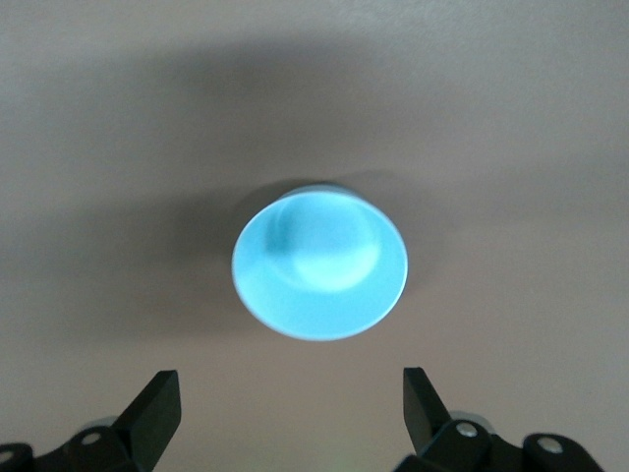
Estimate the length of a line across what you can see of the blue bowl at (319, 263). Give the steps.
Physical size ≈ 11.6 cm
Opposite edges: (263, 209), (377, 322)
Apparent size = √((377 - 263)² + (322 - 209)²) = 161 px
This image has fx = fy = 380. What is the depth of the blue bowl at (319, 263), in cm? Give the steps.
Depth = focal length · physical size / apparent size = 380 · 11.6 / 161 = 27.4 cm
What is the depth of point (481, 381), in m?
0.36
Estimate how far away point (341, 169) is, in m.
0.27
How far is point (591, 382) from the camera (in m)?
0.36
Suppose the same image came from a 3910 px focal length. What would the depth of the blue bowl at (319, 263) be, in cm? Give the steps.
Depth = focal length · physical size / apparent size = 3910 · 11.6 / 161 = 281.7 cm
